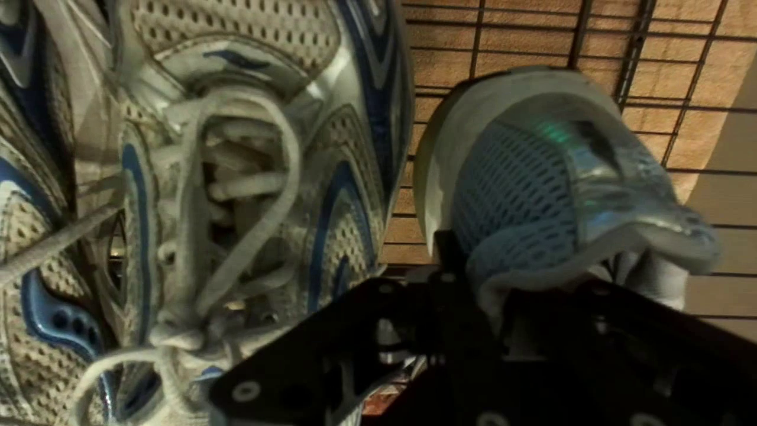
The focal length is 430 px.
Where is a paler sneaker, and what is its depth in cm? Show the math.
Location: (540, 179)
Endpoints: (468, 275), (640, 142)
Size in pixels = √((640 − 468)² + (275 − 142)²) = 217 px
Real size ≈ 6.4 cm
Distance from the camera = focal length × real size ÷ size in pixels = 430 × 6.4 ÷ 217 = 12.7 cm
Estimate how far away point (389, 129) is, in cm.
16.0
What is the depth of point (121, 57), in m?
0.131
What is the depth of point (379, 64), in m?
0.148
